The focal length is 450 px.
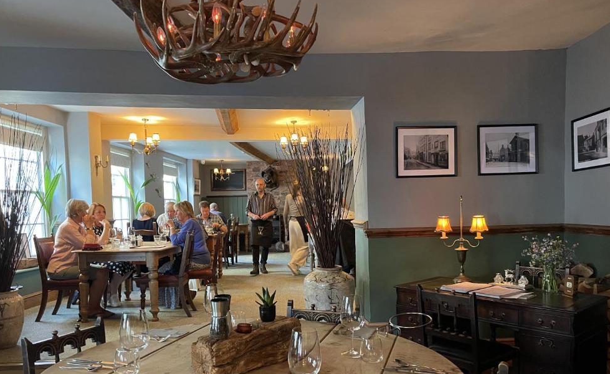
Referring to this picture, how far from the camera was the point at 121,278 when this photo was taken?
18.0ft

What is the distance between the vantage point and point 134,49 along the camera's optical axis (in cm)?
380

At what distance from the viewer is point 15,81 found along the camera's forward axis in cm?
369

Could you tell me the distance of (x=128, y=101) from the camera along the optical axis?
13.6 feet

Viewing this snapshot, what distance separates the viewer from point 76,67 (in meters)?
3.77

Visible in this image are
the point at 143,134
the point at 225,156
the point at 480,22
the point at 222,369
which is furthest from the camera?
the point at 225,156

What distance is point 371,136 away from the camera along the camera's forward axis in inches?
155

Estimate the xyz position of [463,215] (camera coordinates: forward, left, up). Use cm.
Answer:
(396, -140, -26)

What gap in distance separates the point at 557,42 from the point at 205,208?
576 centimetres

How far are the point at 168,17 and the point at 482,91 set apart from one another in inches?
122

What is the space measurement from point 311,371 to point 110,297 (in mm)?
4952

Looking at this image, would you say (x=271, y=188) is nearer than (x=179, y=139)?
No

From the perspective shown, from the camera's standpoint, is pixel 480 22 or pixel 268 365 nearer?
pixel 268 365

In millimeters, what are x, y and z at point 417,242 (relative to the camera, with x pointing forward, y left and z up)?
(3921, -988, -489)

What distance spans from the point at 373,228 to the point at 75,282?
3.28m

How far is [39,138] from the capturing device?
6.41m

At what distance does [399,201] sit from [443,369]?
243 centimetres

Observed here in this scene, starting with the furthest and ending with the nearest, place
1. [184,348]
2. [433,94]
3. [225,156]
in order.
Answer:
1. [225,156]
2. [433,94]
3. [184,348]

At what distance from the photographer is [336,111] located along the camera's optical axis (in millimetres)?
6638

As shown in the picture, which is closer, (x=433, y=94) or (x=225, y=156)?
(x=433, y=94)

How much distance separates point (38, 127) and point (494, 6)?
238 inches

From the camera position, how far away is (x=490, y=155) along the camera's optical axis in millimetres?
3940

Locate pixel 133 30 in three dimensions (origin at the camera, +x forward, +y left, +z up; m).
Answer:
(3.36, 1.28, 1.17)
